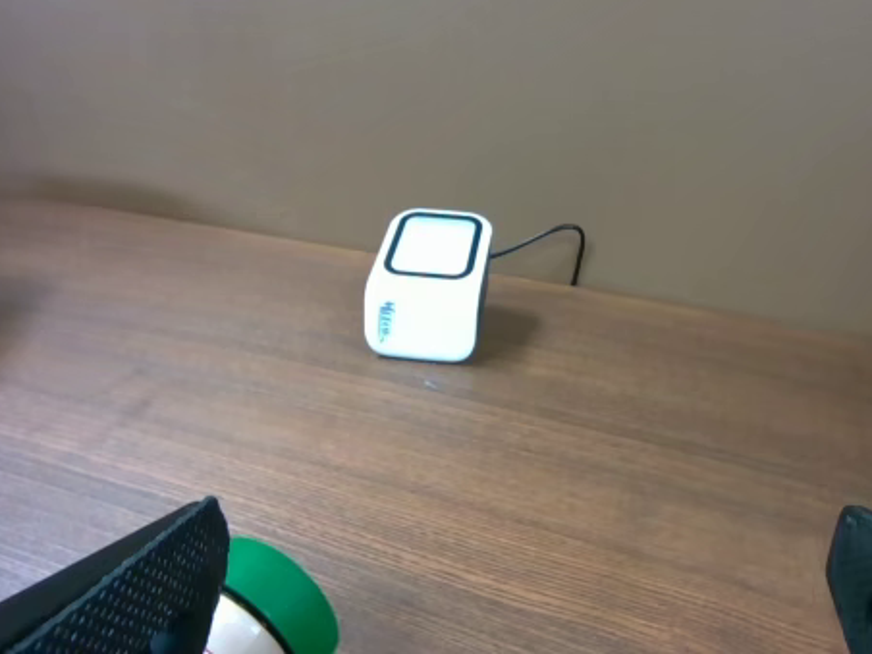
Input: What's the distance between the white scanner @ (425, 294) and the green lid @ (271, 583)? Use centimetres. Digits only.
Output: 27.5
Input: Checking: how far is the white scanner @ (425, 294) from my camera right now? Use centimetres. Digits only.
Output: 48.0
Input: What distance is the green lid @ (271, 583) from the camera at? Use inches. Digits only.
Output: 9.0
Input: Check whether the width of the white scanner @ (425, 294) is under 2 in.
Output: no
